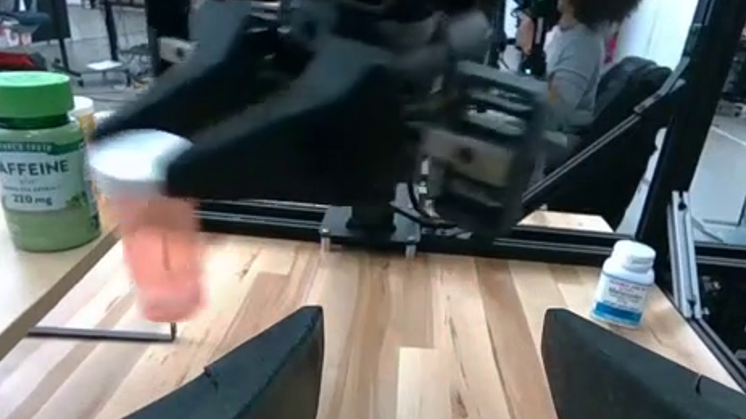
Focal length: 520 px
- end effector tip to the green-capped plastic pill bottle at x=33, y=134 distance (inches): 11
